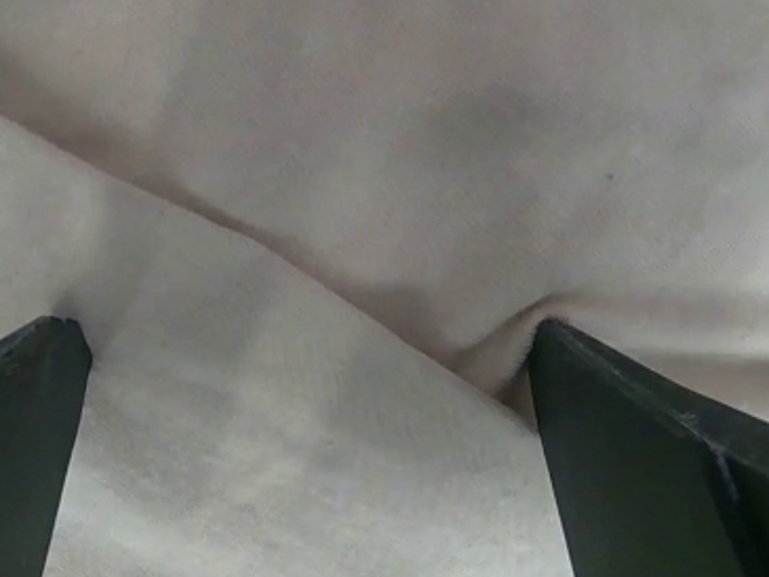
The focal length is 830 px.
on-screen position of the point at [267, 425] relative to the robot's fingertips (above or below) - below
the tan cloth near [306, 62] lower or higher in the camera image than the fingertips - higher
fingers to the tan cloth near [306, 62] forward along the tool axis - 26 mm
